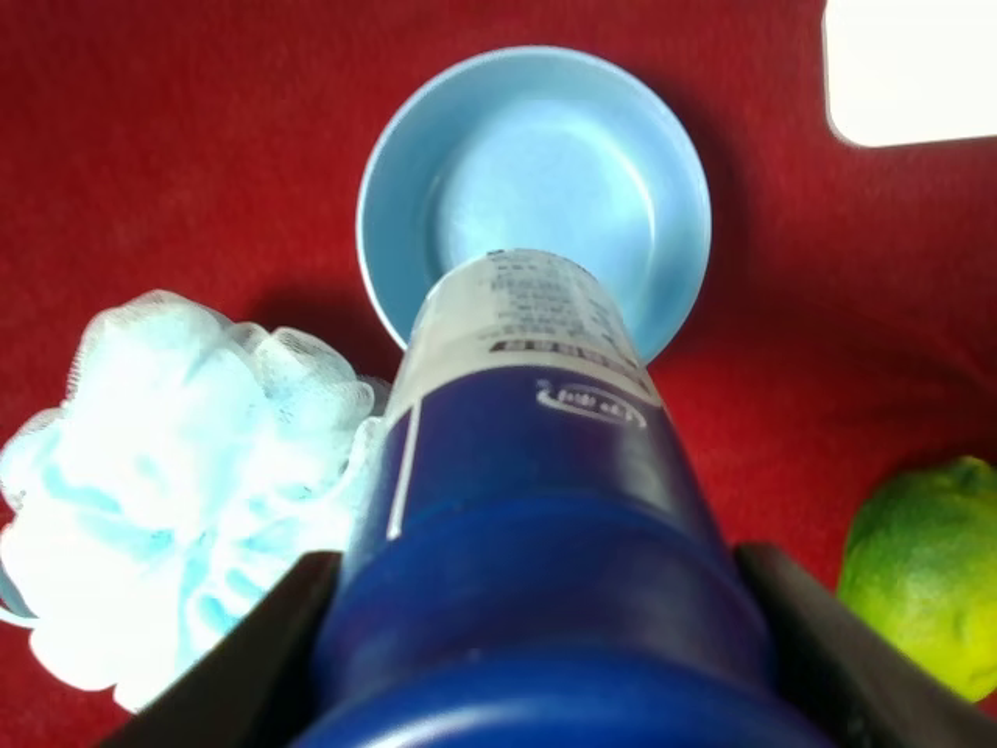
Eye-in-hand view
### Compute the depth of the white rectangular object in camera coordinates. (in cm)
32.0 cm

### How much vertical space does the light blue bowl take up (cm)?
5.4 cm

